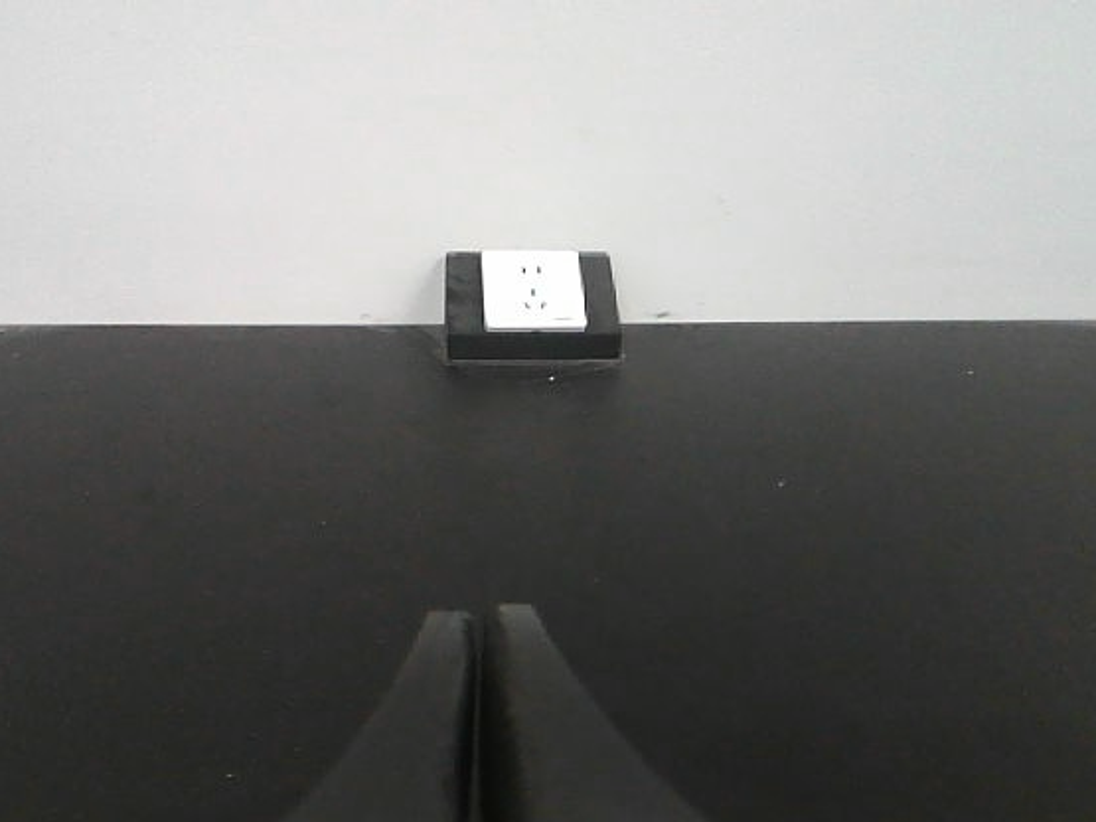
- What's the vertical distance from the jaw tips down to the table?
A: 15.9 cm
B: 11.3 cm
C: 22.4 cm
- C
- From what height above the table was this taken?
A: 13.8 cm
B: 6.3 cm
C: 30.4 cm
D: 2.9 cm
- C
